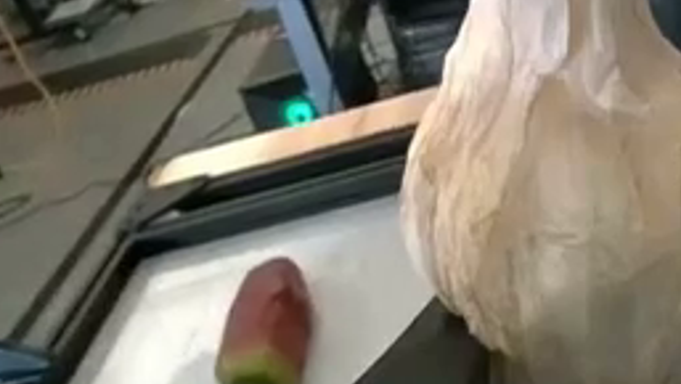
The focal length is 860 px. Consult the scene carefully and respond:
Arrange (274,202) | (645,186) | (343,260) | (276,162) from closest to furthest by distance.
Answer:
(645,186)
(343,260)
(274,202)
(276,162)

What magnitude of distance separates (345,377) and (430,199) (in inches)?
14.62

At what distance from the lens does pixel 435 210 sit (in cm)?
8.6

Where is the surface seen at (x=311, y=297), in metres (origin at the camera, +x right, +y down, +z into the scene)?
(-0.015, 0.063, 0.525)

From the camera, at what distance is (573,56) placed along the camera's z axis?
0.080m

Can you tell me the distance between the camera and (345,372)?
45.1 cm

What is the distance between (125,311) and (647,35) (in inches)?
21.70

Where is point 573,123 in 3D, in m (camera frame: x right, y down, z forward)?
(0.022, -0.007, 0.079)

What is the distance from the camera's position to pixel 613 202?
7.7 centimetres

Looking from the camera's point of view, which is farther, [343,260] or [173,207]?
[173,207]

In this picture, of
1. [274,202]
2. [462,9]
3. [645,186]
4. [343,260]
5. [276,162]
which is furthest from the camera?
[276,162]

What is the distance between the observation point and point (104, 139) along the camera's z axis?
384.2 cm

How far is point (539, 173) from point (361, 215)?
1.687ft

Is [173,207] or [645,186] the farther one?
[173,207]

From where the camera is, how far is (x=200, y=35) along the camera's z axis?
15.178ft

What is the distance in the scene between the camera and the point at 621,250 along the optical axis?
0.077 m

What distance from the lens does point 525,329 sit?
0.081 meters

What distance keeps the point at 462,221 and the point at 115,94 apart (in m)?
4.372

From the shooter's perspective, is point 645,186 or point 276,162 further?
point 276,162

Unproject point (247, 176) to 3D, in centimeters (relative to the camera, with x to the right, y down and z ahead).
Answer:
(-6.9, -1.3, 70.1)

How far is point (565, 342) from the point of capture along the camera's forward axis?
0.080 m

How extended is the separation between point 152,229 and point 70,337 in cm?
11.7
